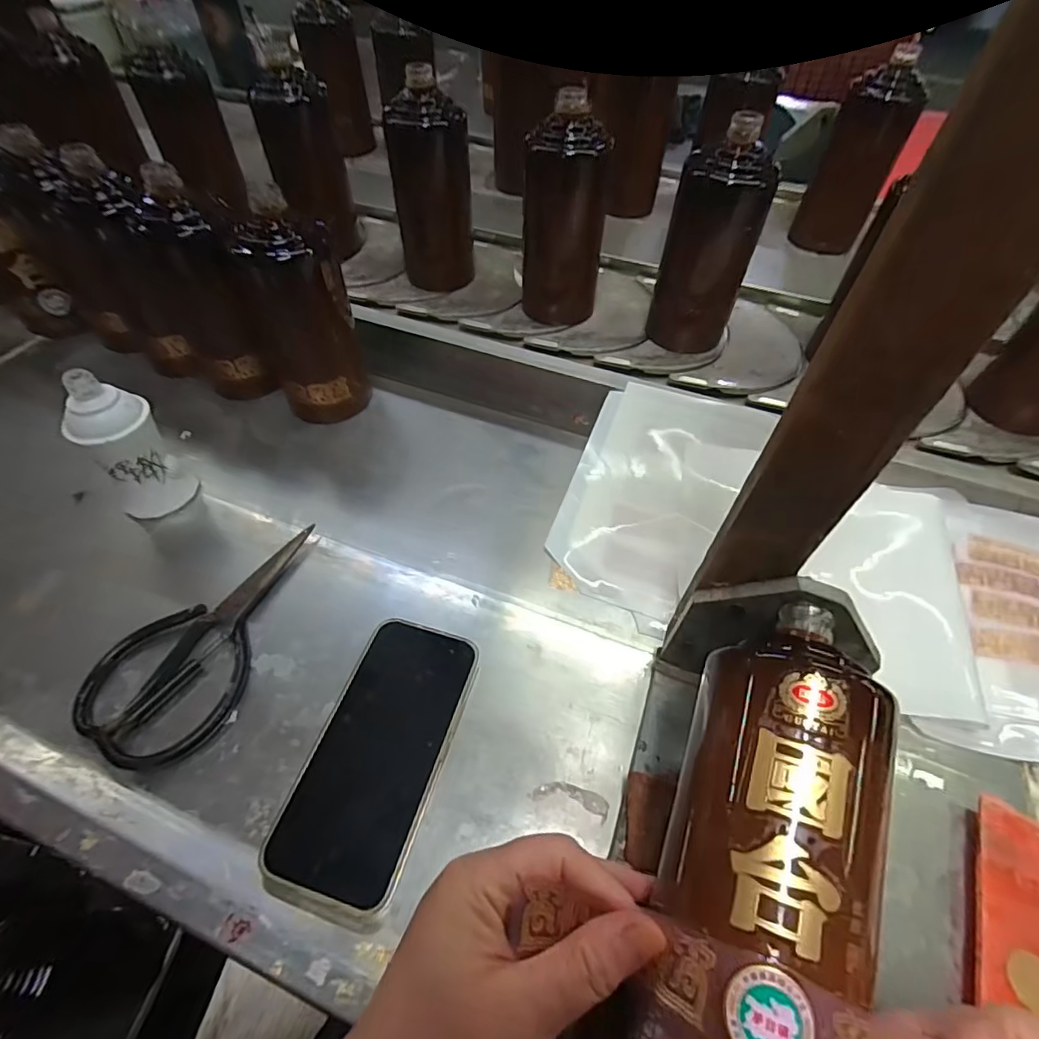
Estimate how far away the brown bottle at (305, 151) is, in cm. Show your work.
Edges: (279, 45), (341, 262)
Actual size across the line of sight ~ 25.7 cm
Size in pixels = sqrt((341 - 279)**2 + (262 - 45)**2) = 226 px
Focal length ~ 530 px
Distance from the camera = focal length * actual size / size in pixels = 530 * 25.7 / 226 = 60.3 cm
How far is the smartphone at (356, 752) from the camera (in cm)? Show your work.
Edges: (422, 628), (315, 901)
Actual size across the line of sight ~ 17.9 cm
Size in pixels = sqrt((422 - 315)**2 + (901 - 628)**2) = 293 px
Distance from the camera = focal length * actual size / size in pixels = 530 * 17.9 / 293 = 32.4 cm
